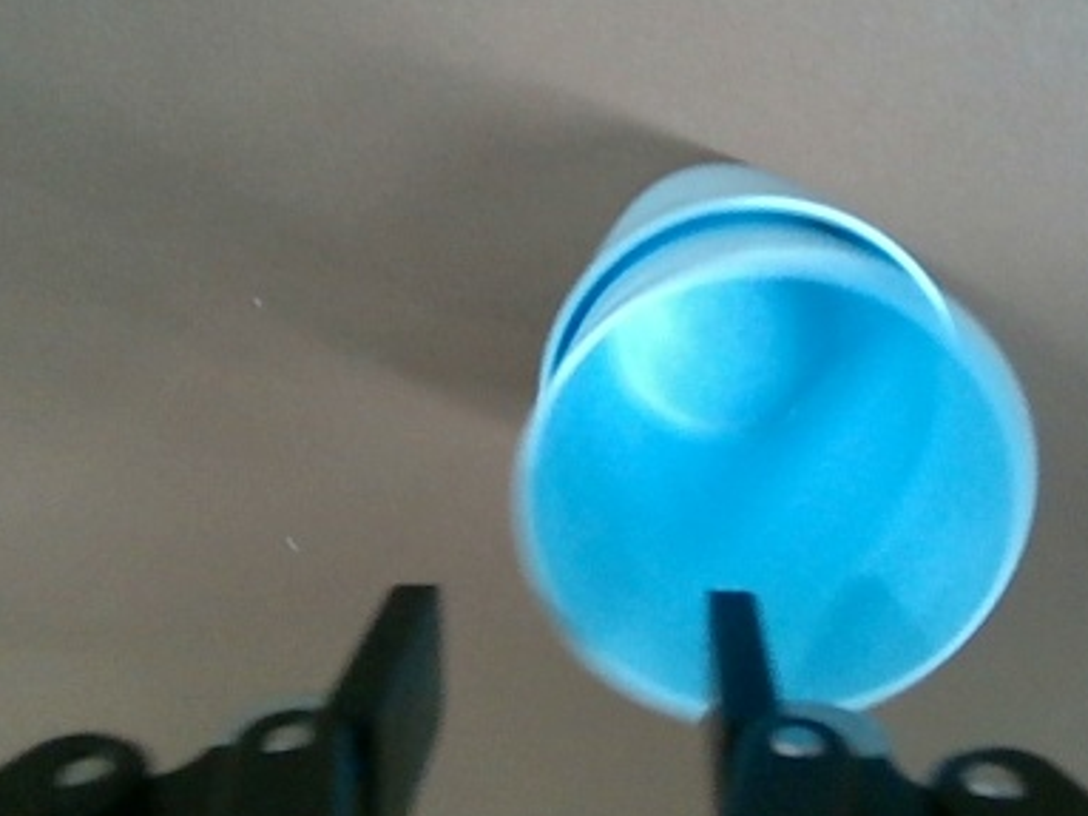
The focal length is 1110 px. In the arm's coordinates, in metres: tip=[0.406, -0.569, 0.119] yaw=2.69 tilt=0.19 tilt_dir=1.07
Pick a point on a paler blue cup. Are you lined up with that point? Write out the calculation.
Paler blue cup: at (774, 416)
Where the gripper would land: (593, 468)
Offset right in the image: about 0.043 m
Offset up in the image: about -0.007 m (as if seen from straight overhead; perspective puts the point's pixel above the landing spot)
Image right, in the arm's axes = (cos(yaw), sin(yaw)) = (cos(2.69), sin(2.69)) = (-0.900, 0.436)
Image up, in the arm's axes = (-sin(yaw), cos(yaw)) = (-0.436, -0.900)
Move = offset right * image right + offset up * image up = 0.043 * (-0.900, 0.436) + (-0.007) * (-0.436, -0.900) = (-0.036, 0.025) m
Target = tip + move = (0.406, -0.569) + (-0.036, 0.025) = (0.370, -0.544) m
Length of the move = sqrt((-0.036)^2 + 0.025^2) = 0.044 m
Lined up (within 0.02 m)? 0.044 >= 0.02, so no
